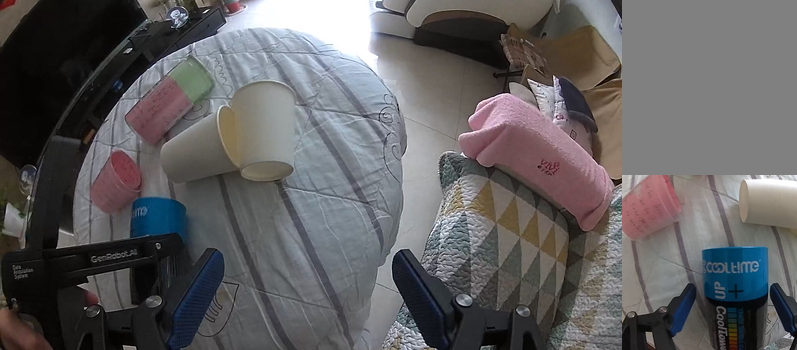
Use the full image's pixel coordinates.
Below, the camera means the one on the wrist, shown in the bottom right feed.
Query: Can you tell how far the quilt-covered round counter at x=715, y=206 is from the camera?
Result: approx. 14.3 centimeters
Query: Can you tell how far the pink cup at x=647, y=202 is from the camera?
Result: approx. 9.0 centimeters
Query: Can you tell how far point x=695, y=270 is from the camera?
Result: approx. 14.3 centimeters
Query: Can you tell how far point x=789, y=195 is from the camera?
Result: approx. 9.0 centimeters
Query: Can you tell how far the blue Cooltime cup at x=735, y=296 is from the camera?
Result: approx. 8.5 centimeters
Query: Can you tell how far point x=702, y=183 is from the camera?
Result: approx. 14.2 centimeters
